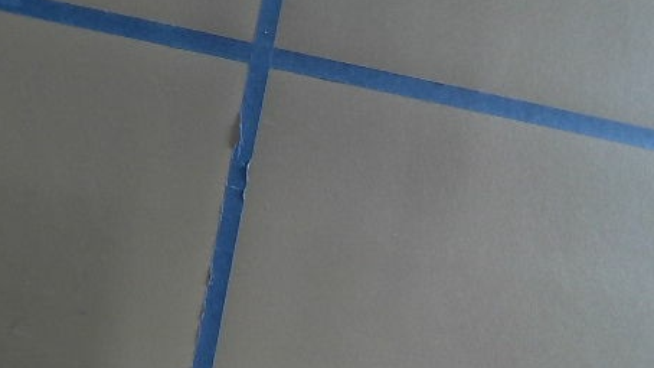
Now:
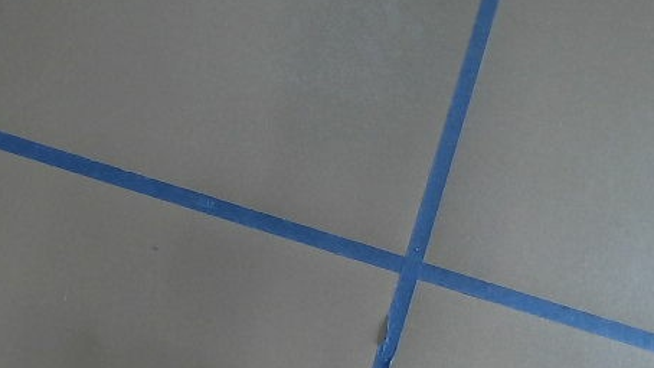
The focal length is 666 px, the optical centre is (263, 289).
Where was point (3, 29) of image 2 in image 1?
out of view
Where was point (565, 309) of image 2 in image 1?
[437, 86]
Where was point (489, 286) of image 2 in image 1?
[350, 68]
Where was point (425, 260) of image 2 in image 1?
[276, 45]
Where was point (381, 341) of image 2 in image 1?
[234, 143]
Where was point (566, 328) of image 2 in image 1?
[440, 107]
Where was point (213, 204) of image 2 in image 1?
[19, 0]
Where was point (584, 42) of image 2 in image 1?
out of view
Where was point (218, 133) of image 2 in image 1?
out of view
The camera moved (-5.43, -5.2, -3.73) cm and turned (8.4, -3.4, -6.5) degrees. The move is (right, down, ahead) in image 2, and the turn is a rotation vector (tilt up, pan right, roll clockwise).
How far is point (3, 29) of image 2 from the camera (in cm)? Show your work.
Same point in image 1: out of view, so can't triangulate
Depth ≈ 38.2 cm
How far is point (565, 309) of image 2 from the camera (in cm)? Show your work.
Same point in image 1: (437, 86)
Lens distortion: small
Corrected for the turn = (437, 86) rotated by (-8.4, 3.4, 6.5) degrees = (490, 209)
Shift in y = 209 − 309 = -100 px
Pixels from centre = 209 − 289 = -80 px
Depth = (focal length × move down − pixels from centre × move ahead) / shift = (666 × (-5.2) − (-80) × (-3.73)) / (-100) = (-3463.2 − 298.4) / (-100) = -3761.6 / (-100) = 37.6 cm
